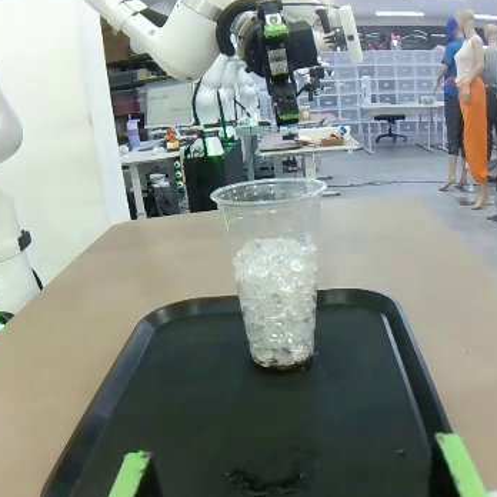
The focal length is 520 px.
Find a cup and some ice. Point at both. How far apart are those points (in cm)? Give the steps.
Cup: at (272, 216), depth ≈ 35.7 cm
Ice: at (274, 269), depth ≈ 37.5 cm
Difference across the image ≈ 3.6 cm
Depth difference = 37.5 − 35.7 = 1.8 cm
Total distance = √(difference across the image² + depth difference²) = √(3.6² + 1.8²) = 4.0 cm
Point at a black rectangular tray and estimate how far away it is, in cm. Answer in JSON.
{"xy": [287, 469], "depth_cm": 30.6}
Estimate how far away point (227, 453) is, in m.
0.33
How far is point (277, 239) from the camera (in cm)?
36.7
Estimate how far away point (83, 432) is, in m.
0.35
